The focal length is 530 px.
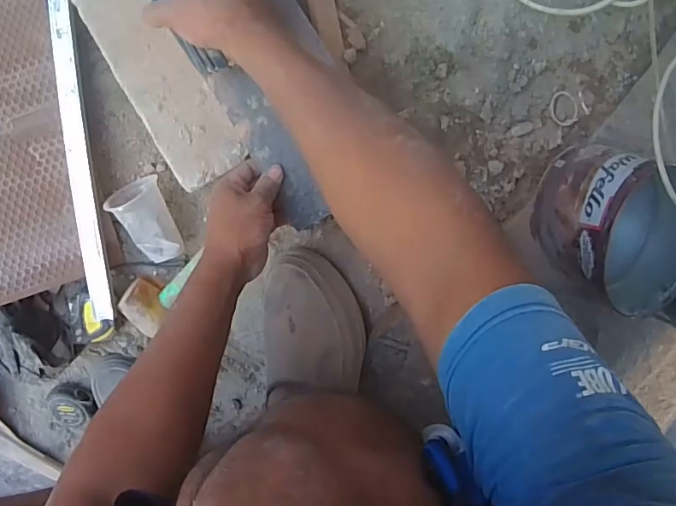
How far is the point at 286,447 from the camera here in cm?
22.0

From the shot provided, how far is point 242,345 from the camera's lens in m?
0.653

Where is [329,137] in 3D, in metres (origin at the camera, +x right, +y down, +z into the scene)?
(-0.005, -0.078, 0.351)

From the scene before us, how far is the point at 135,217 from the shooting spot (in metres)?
0.558

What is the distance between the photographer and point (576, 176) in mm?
519

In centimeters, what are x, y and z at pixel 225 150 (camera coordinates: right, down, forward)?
(-11.3, -10.3, 51.4)

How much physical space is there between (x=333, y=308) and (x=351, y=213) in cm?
23.9

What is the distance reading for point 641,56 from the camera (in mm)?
590

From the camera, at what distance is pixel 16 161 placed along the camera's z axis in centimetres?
52.0

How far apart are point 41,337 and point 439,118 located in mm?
549

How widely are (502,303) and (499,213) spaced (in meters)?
0.370

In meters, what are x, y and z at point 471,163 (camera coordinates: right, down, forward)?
(0.163, -0.100, 0.615)

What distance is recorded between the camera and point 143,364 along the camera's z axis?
38.0 centimetres

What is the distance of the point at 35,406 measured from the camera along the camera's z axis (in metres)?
0.672

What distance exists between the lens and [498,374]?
256 millimetres
